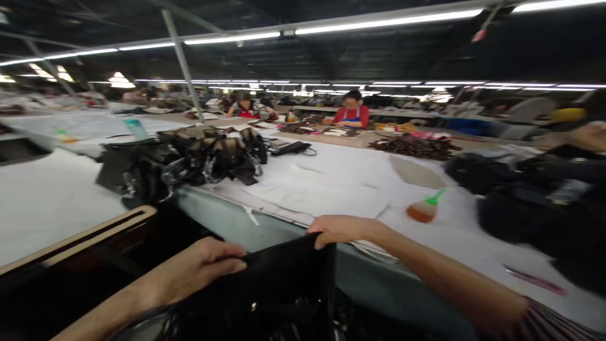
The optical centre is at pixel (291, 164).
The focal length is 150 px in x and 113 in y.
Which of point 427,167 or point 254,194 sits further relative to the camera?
point 427,167

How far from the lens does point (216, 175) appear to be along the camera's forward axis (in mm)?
613

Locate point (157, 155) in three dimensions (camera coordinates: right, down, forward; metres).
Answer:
(-0.506, -0.043, 0.555)

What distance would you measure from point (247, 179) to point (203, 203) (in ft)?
0.594

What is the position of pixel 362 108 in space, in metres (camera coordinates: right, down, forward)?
(0.834, -0.864, 1.707)

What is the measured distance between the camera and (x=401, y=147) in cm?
100.1

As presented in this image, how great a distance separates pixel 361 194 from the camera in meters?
0.548

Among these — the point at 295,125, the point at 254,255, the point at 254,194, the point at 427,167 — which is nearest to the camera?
the point at 254,255

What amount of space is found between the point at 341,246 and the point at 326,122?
1.891 metres

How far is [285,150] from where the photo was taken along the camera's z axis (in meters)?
0.883

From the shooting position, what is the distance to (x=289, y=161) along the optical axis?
773 millimetres

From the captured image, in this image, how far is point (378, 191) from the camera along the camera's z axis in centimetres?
57.1

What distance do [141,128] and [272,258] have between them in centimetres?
124.2

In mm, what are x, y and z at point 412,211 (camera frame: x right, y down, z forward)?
(373, 193, 451)

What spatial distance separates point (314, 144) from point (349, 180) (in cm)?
49.2

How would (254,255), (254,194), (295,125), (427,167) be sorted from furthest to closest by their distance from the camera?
(295,125)
(427,167)
(254,194)
(254,255)

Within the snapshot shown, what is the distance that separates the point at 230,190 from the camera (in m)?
0.533

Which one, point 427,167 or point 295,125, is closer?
point 427,167

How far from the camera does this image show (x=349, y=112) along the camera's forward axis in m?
1.714

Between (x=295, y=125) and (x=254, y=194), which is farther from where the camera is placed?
(x=295, y=125)

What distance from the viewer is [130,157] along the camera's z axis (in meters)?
0.521

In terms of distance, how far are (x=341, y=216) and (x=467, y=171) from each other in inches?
30.98

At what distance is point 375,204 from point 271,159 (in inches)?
21.35
